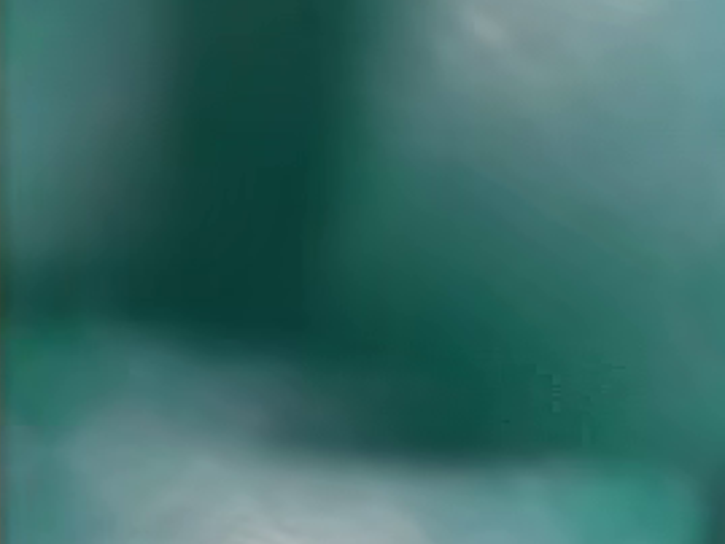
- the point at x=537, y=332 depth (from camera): 9.7 cm
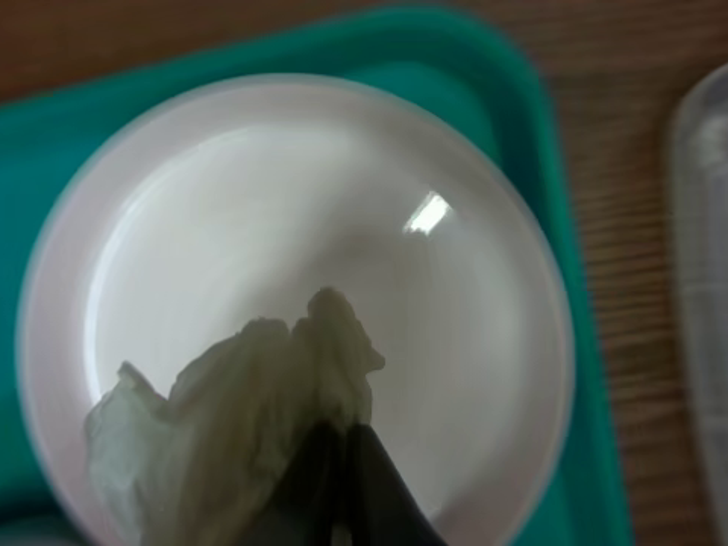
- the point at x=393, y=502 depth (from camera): 6.4 cm
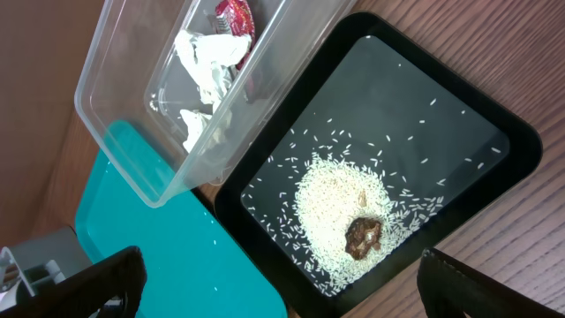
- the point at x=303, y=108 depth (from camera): 31.5 cm
